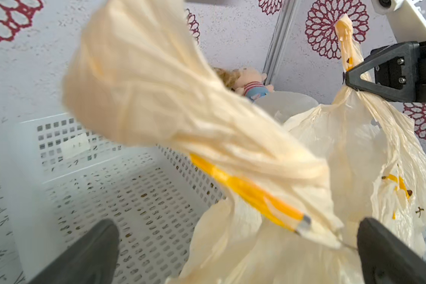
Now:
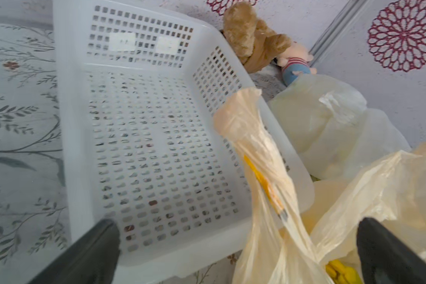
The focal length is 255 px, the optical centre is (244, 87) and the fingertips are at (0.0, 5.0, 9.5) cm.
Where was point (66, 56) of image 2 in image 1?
[17, 186]
